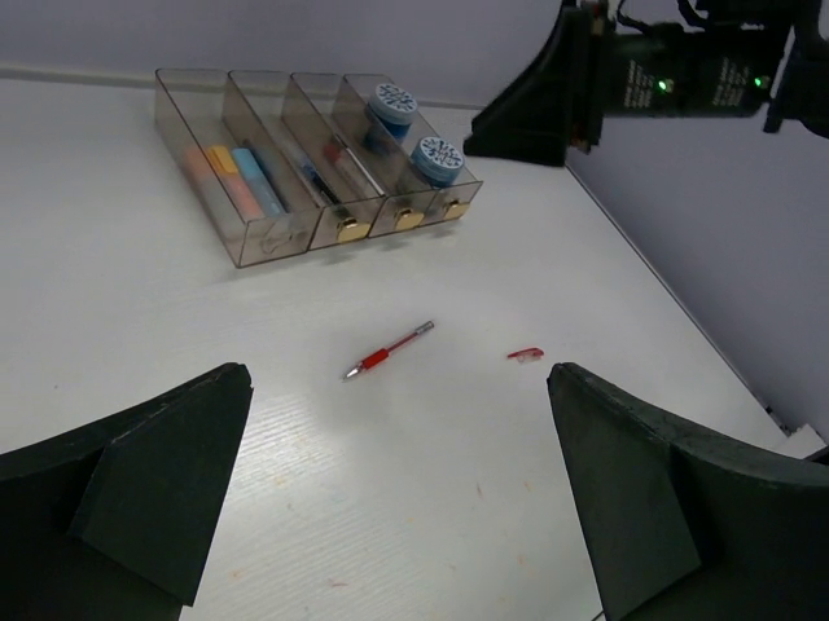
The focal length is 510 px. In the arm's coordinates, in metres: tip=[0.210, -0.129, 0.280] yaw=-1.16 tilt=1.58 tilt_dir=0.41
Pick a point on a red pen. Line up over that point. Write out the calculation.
Red pen: at (381, 355)
Where the gripper would land: (253, 578)
Error right in the picture ~ 0.082 m
Error up in the picture ~ 0.204 m
Picture right, in the arm's axes = (cos(yaw), sin(yaw)) = (cos(-1.16), sin(-1.16)) = (0.399, -0.917)
Picture up, in the arm's axes = (-sin(yaw), cos(yaw)) = (0.917, 0.399)
Move = error right * picture right + error up * picture up = 0.082 * (0.399, -0.917) + 0.204 * (0.917, 0.399) = (0.220, 0.006) m
Target = tip + move = (0.210, -0.129) + (0.220, 0.006) = (0.430, -0.123) m
Length of the move = sqrt(0.220**2 + 0.006**2) = 0.220 m
Lined up to begin with (within 0.02 m)? 0.220 >= 0.02, so no
